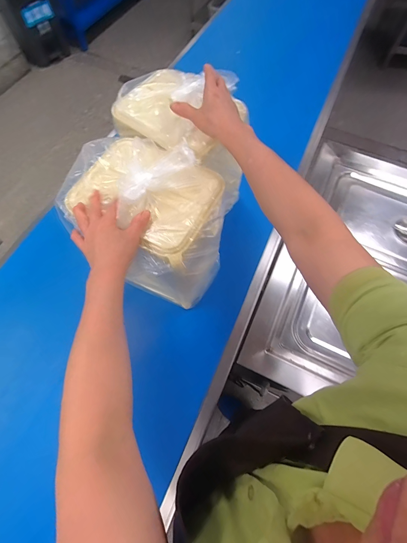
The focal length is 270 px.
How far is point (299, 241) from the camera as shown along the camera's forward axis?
36.0cm

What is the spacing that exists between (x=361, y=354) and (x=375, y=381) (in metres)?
0.036

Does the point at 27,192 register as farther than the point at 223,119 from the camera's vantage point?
Yes

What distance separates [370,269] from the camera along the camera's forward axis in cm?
26.8

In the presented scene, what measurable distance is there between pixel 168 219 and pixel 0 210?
75.54 inches

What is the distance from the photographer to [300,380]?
58.8 centimetres

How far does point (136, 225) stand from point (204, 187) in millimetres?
132

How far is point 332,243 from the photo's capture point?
0.335 meters

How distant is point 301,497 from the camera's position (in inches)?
6.93

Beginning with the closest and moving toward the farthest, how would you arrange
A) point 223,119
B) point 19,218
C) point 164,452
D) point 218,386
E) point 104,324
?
1. point 104,324
2. point 223,119
3. point 164,452
4. point 218,386
5. point 19,218

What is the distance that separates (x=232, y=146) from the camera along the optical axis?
426 mm

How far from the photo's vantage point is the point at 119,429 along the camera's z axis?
0.879 ft

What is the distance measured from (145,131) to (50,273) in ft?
1.725

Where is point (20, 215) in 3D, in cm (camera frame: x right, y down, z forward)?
(-123.0, -37.4, 179.2)

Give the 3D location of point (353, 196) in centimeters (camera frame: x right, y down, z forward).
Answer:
(45.7, -22.8, 81.3)

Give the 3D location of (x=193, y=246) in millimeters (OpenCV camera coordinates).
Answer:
(-17, -40, 437)

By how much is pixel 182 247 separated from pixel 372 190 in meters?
0.724

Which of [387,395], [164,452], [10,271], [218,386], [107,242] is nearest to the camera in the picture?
[387,395]

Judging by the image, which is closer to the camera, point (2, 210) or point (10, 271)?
point (10, 271)

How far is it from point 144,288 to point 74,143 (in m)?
1.869

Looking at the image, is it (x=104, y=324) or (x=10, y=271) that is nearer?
(x=104, y=324)

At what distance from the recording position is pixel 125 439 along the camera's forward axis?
0.266m

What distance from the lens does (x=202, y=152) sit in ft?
1.640
